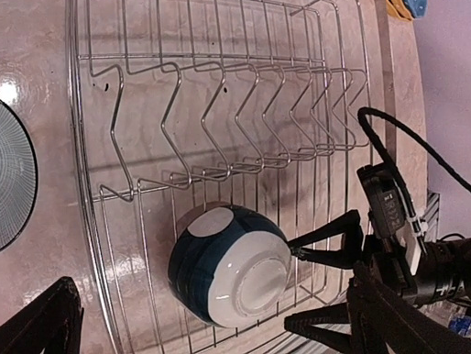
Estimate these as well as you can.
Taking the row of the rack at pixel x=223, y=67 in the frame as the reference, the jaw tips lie below it.
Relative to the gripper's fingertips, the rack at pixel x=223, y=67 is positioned 14 mm right, 7 mm up and 253 mm forward.
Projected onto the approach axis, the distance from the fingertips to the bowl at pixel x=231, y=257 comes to 108 mm.
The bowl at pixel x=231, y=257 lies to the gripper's right.
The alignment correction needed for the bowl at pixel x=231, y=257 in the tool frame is 16 mm right and 100 mm down.
